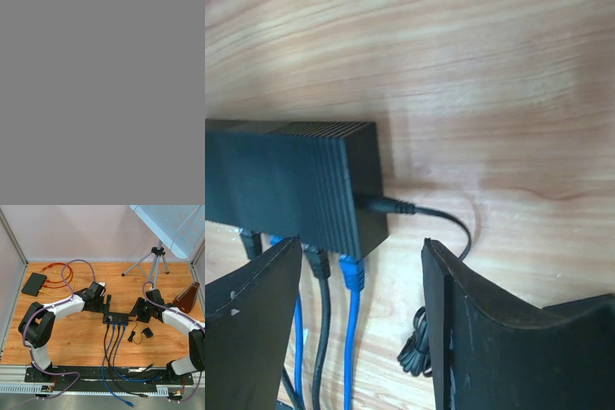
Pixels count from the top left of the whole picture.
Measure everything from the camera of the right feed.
Operator: Sideways, where's the black plug at [319, 260] compared to the fingertips?
(A) left: 1.0 inches
(B) right: 1.0 inches
Robot: A
Operator: Side of the switch at [287, 183] with respect to the end effector: left or right?
(A) left
(B) right
Robot: A
Operator: Please find the distance between the power lead at [414, 209] and the gripper's fingertips.
(A) 1.0 inches
(B) 0.6 inches
(C) 2.9 inches
(D) 1.8 inches
Robot: D
Operator: What's the spacing between the jaw tips and the blue plug at [352, 272]?
(A) 2.6 inches
(B) 1.5 inches
Robot: A
